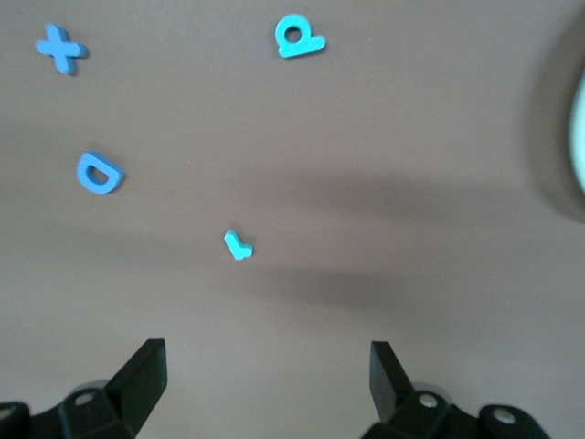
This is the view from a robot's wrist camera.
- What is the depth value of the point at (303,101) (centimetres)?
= 26.0
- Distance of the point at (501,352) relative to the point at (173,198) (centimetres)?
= 34.2
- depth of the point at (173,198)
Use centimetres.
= 29.3
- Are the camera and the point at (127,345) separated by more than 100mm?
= yep
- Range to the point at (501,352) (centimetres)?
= 34.4
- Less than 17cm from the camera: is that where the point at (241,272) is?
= nope
